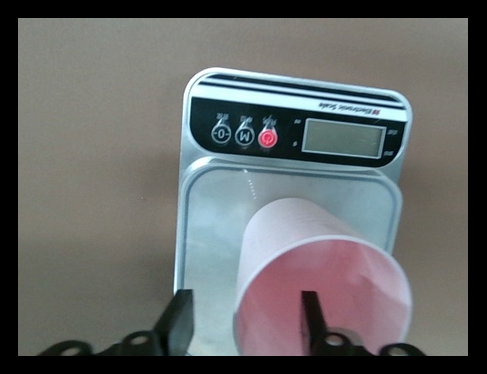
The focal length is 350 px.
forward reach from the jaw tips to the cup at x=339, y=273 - 5.9 centimeters
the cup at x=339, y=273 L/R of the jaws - right
